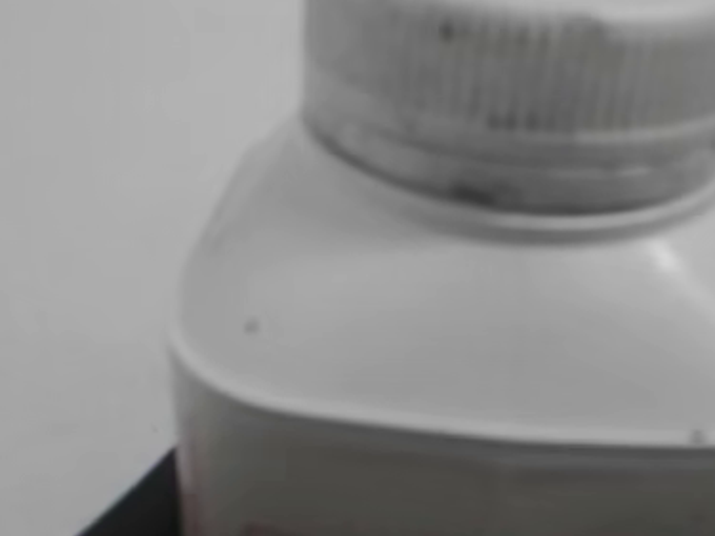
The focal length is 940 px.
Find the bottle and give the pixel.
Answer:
(496, 359)

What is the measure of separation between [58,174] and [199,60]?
10.8 centimetres

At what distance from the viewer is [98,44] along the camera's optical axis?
39.0 centimetres

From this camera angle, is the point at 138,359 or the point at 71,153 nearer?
the point at 138,359

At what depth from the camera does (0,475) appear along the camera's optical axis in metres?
0.19

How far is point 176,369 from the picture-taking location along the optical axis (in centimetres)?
21.2

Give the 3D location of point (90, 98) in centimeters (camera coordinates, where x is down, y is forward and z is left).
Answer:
(-6.1, 34.5, 9.5)

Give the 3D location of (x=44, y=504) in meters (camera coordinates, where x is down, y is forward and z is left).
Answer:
(0.044, 0.186, 0.058)

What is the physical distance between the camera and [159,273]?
0.25 m

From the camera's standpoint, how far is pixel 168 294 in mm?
246

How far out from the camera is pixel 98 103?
0.34 meters

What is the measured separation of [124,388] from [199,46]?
0.715 ft

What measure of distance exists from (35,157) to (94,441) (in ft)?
0.44

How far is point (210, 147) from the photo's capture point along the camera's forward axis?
12.52 inches

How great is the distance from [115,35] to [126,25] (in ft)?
0.05

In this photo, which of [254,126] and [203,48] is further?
[203,48]

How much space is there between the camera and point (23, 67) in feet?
1.19

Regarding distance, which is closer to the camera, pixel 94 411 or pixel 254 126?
pixel 94 411
